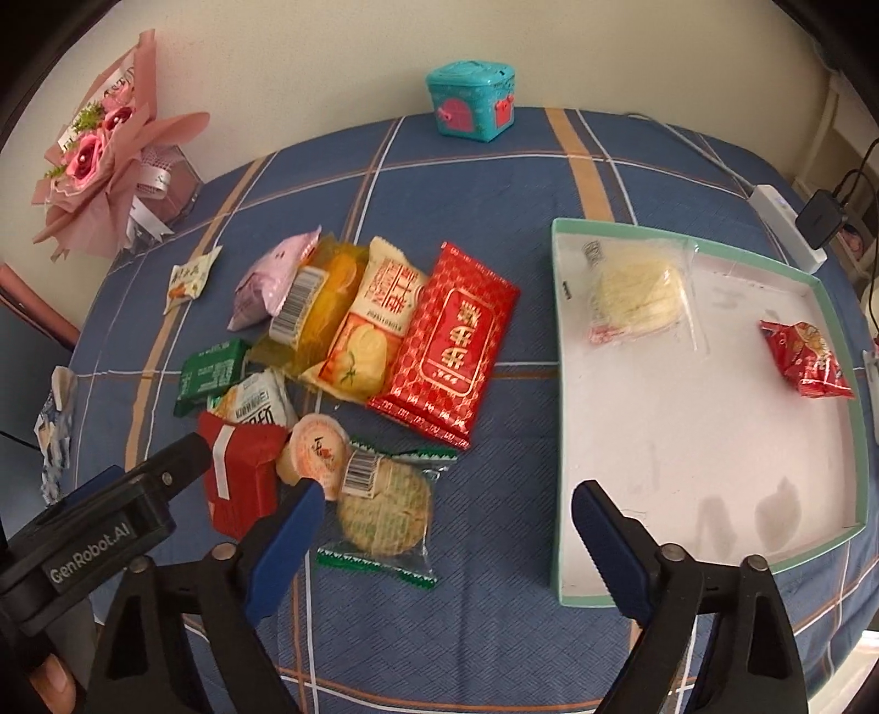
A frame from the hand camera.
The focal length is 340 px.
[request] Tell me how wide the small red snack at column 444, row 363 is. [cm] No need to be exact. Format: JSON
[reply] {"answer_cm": 5}
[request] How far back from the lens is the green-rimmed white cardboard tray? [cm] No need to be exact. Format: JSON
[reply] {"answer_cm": 16}
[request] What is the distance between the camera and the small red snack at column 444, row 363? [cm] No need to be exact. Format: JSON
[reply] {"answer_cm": 18}
